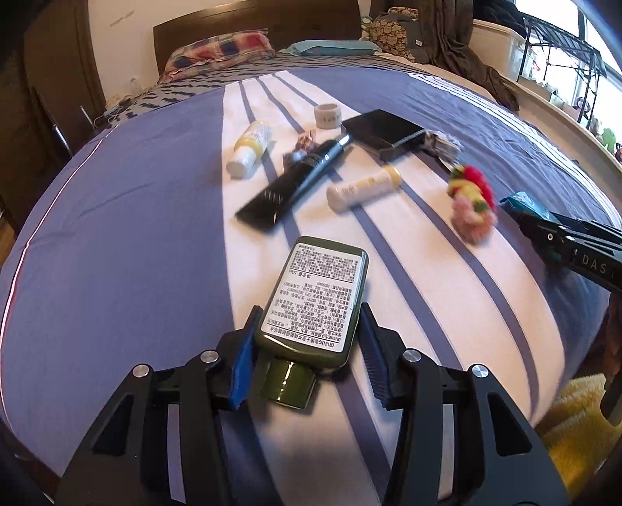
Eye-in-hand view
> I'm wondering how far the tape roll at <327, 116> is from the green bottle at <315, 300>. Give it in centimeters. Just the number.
24.7
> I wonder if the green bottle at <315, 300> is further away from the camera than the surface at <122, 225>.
No.
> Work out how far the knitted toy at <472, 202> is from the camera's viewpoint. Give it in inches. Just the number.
5.7
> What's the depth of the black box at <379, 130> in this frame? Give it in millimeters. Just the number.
225
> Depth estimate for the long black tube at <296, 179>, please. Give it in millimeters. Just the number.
185
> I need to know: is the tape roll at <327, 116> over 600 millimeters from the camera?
No.
